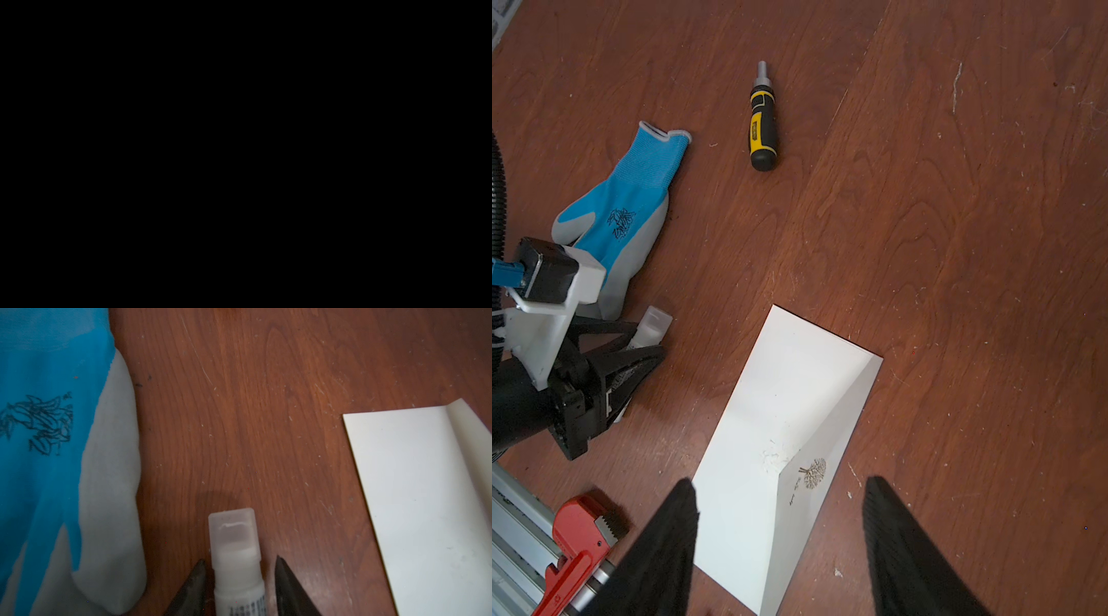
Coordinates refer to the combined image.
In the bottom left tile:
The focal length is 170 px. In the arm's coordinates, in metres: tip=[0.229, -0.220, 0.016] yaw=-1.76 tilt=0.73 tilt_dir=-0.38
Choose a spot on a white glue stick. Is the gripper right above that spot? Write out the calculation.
White glue stick: at (233, 548)
Going straight down, the gripper lands at: (240, 568)
Gap right in the picture ≈ -0.005 m
Gap up in the picture ≈ 0.011 m
Picture right, in the arm's axes = (cos(yaw), sin(yaw)) = (cos(-1.76), sin(-1.76)) = (-0.188, -0.982)
Picture up, in the arm's axes = (-sin(yaw), cos(yaw)) = (0.982, -0.188)
Move = gap right × picture right + gap up × picture up = -0.005 × (-0.188, -0.982) + 0.011 × (0.982, -0.188) = (0.012, 0.003) m
Target = tip + move = (0.229, -0.220) + (0.012, 0.003) = (0.241, -0.217) m
Length of the move = √(0.012² + 0.003²) = 0.012 m
Lined up (within 0.02 m)? 0.012 < 0.02, so yes
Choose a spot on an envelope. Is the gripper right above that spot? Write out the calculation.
Envelope: at (425, 494)
Going straight down, the gripper lands at: (240, 568)
Gap right in the picture ≈ 0.149 m
Gap up in the picture ≈ 0.041 m
Picture right, in the arm's axes = (cos(yaw), sin(yaw)) = (cos(-1.76), sin(-1.76)) = (-0.188, -0.982)
Picture up, in the arm's axes = (-sin(yaw), cos(yaw)) = (0.982, -0.188)
Move = gap right × picture right + gap up × picture up = 0.149 × (-0.188, -0.982) + 0.041 × (0.982, -0.188) = (0.012, -0.154) m
Target = tip + move = (0.229, -0.220) + (0.012, -0.154) = (0.241, -0.374) m
Length of the move = √(0.012² + (-0.154)²) = 0.154 m
Lined up (within 0.02 m)? 0.154 ≥ 0.02, so no
